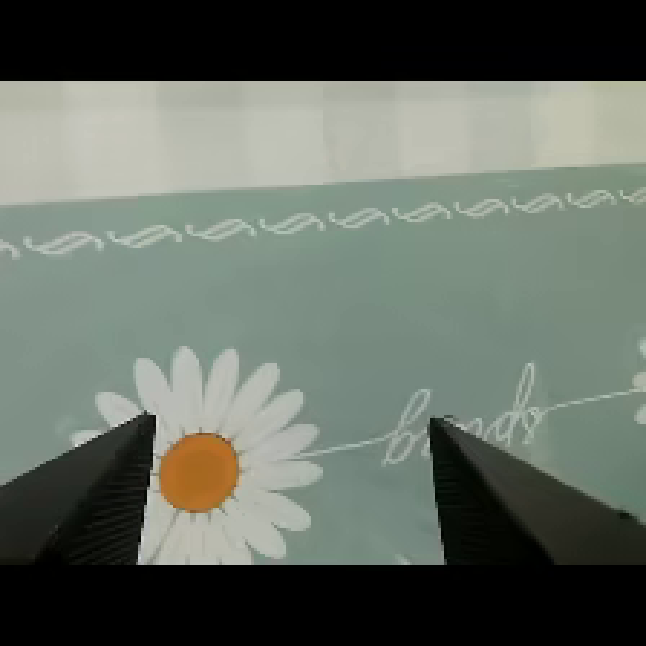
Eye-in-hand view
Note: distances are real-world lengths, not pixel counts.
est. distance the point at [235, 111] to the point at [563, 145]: 0.183 meters
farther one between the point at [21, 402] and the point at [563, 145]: The point at [563, 145]
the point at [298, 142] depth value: 0.330 meters
